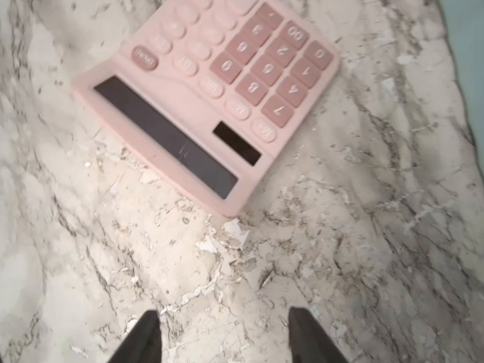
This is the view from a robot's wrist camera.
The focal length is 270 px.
> How big is the sideways gap from the hand to the pink calculator, and which way? Answer in centimeters.
I'd say 0.8 cm to the left.
> Is the pink calculator still farther away than 8 cm along the line the tool tip is pointing? Return a boolean.
true
